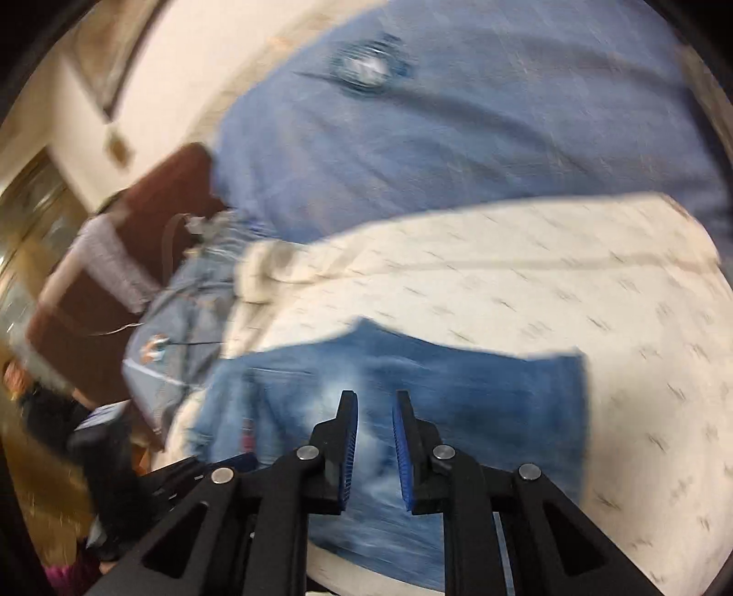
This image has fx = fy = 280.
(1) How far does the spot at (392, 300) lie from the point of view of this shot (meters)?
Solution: 0.369
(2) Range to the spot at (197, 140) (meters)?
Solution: 0.848
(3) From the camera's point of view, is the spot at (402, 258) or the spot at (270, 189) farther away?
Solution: spot at (270, 189)
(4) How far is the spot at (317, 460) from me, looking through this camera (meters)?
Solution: 0.074
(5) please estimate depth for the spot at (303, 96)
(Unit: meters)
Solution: 0.410
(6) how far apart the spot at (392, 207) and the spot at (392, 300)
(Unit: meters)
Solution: 0.201
